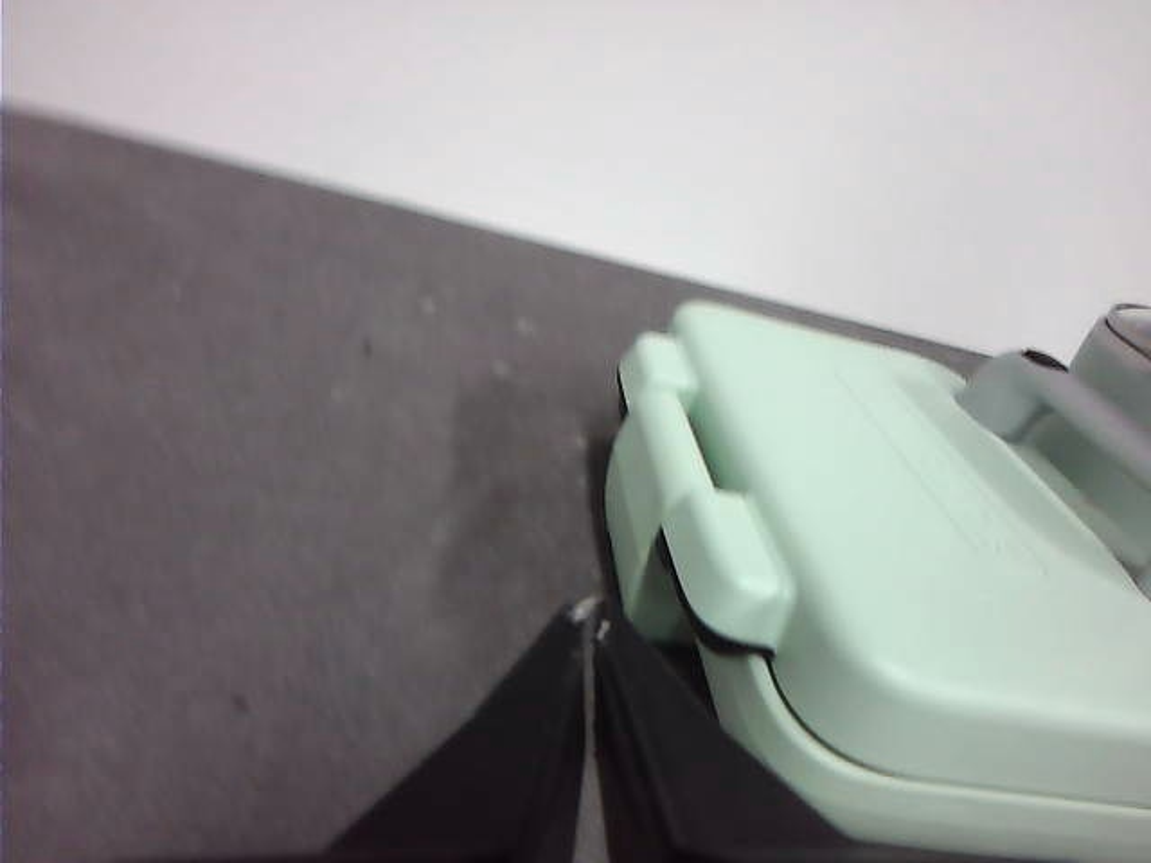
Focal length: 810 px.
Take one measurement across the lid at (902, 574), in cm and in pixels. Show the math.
Physical size ≈ 25.2 cm
Edge pixels: (677, 315), (1099, 801)
Size in pixels = √((1099 - 677)² + (801 - 315)²) = 644 px
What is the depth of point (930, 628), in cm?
22.5
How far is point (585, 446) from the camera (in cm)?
43.0
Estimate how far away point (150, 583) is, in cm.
27.1
